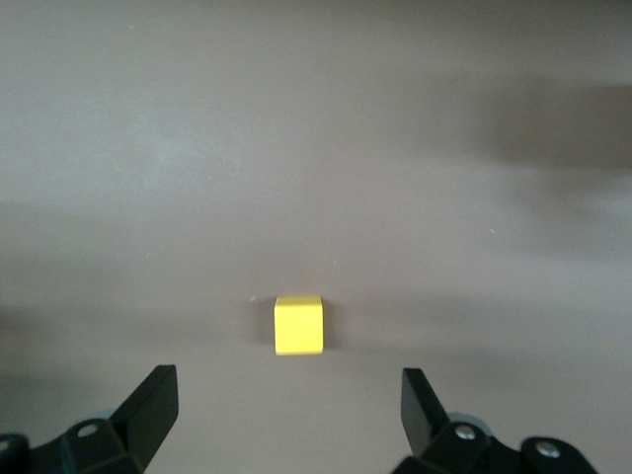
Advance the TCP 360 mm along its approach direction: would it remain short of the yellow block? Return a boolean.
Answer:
false
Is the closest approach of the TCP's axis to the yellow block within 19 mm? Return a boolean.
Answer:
false
